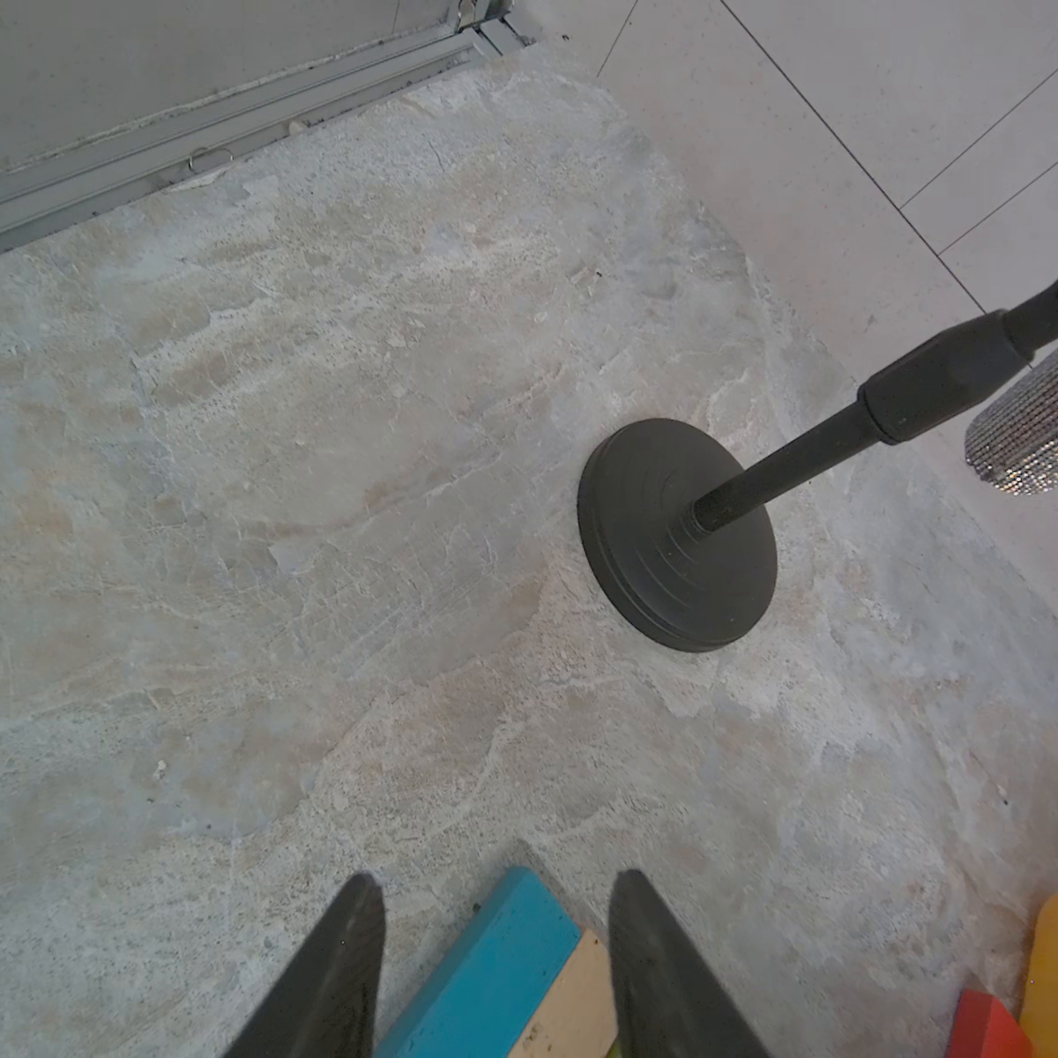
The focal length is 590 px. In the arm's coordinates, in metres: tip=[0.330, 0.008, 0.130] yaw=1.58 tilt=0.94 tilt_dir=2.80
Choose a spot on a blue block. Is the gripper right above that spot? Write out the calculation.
Blue block: pixel (480, 997)
Spot straight below the gripper: (348, 853)
Gap right in the image ≈ 0.043 m
Gap up in the image ≈ -0.039 m
Image right, in the arm's axes = (cos(yaw), sin(yaw)) = (cos(1.58), sin(1.58)) = (-0.009, 1.000)
Image up, in the arm's axes = (-sin(yaw), cos(yaw)) = (-1.000, -0.009)
Move = gap right × image right + gap up × image up = 0.043 × (-0.009, 1.000) + (-0.039) × (-1.000, -0.009) = (0.039, 0.043) m
Goal = tip + move = (0.330, 0.008) + (0.039, 0.043) = (0.369, 0.051) m
Length of the move = √(0.039² + 0.043²) = 0.058 m
Lined up (within 0.02 m)? 0.058 ≥ 0.02, so no
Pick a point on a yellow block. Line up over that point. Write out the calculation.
Yellow block: pixel (573, 1023)
Spot straight below the gripper: (348, 853)
Gap right in the image ≈ 0.075 m
Gap up in the image ≈ -0.049 m
Image right, in the arm's axes = (cos(yaw), sin(yaw)) = (cos(1.58), sin(1.58)) = (-0.009, 1.000)
Image up, in the arm's axes = (-sin(yaw), cos(yaw)) = (-1.000, -0.009)
Move = gap right × image right + gap up × image up = 0.075 × (-0.009, 1.000) + (-0.049) × (-1.000, -0.009) = (0.048, 0.075) m
Goal = tip + move = (0.330, 0.008) + (0.048, 0.075) = (0.378, 0.083) m
Length of the move = √(0.048² + 0.075²) = 0.089 m
Already lined up (within 0.02 m)? 0.089 ≥ 0.02, so no
